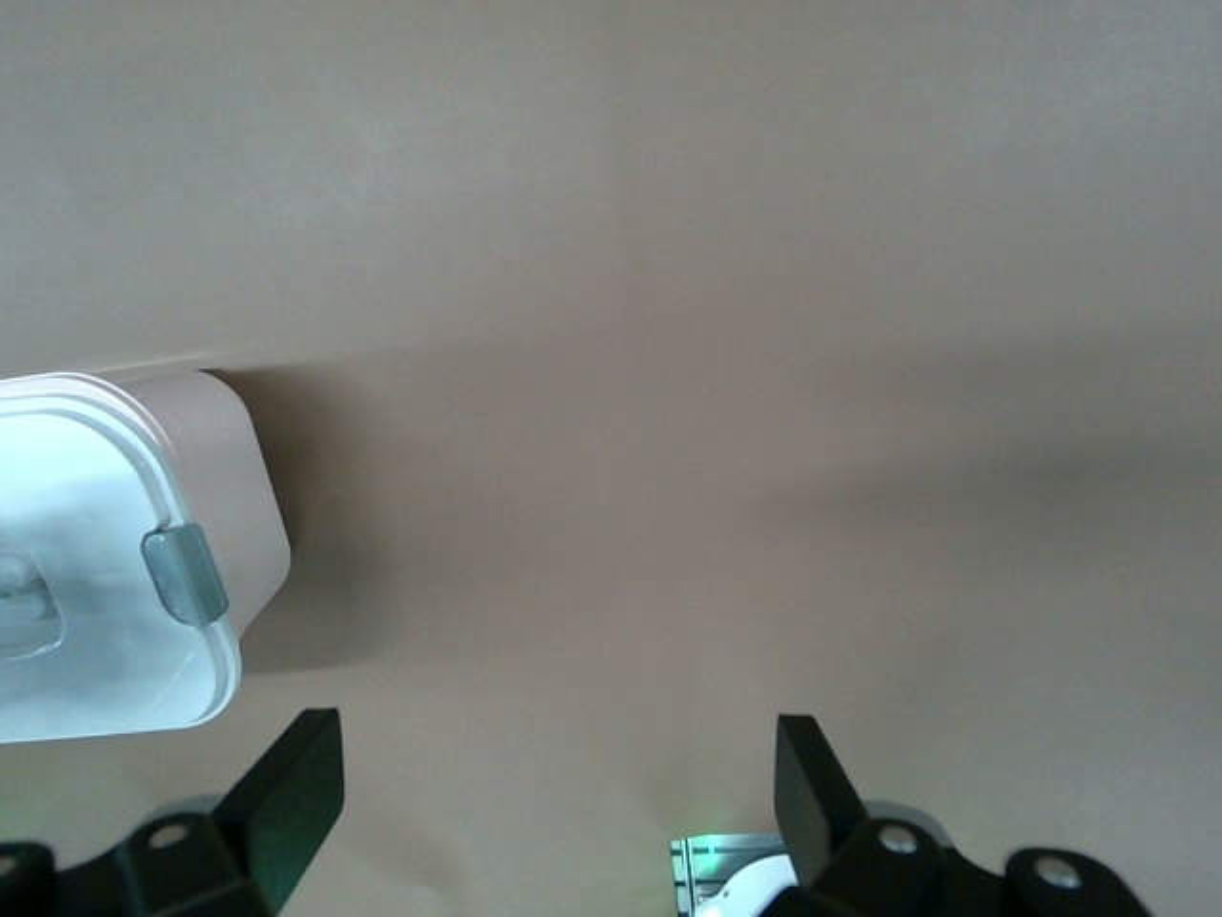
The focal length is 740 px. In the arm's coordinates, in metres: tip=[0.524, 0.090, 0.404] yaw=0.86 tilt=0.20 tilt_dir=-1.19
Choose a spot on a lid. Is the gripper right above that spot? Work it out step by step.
Lid: pixel (117, 639)
Where the gripper would land: (644, 386)
Gap right in the image ~ -0.337 m
Gap up in the image ~ -0.141 m
Image right, in the arm's axes = (cos(yaw), sin(yaw)) = (cos(0.86), sin(0.86)) = (0.652, 0.758)
Image up, in the arm's axes = (-sin(yaw), cos(yaw)) = (-0.758, 0.652)
Move = gap right * image right + gap up * image up = -0.337 * (0.652, 0.758) + (-0.141) * (-0.758, 0.652) = (-0.113, -0.347) m
Target = tip + move = (0.524, 0.090) + (-0.113, -0.347) = (0.411, -0.257) m
Length of the move = sqrt((-0.113)**2 + (-0.347)**2) = 0.365 m
Lined up (within 0.02 m)? 0.365 >= 0.02, so no
